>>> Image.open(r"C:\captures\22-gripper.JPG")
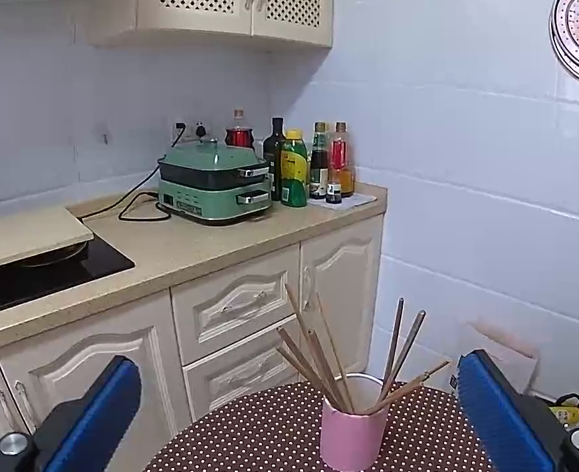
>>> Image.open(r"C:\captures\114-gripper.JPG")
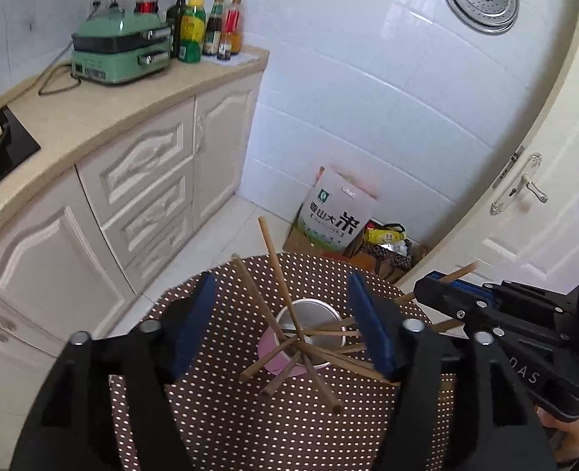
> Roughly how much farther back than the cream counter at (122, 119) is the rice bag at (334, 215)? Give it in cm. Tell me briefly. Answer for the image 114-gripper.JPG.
by 60.4 centimetres
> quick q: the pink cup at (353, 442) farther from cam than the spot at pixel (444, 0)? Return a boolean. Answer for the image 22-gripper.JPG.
False
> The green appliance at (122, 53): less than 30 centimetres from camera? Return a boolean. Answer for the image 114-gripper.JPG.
False
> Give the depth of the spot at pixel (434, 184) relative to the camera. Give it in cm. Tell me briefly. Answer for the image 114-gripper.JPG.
Estimated at 92.3 centimetres.
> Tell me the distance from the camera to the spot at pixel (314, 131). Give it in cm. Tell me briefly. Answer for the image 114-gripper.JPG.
98.5 centimetres.
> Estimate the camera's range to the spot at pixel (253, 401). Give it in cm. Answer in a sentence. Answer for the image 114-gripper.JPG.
I'd say 28.3 centimetres.
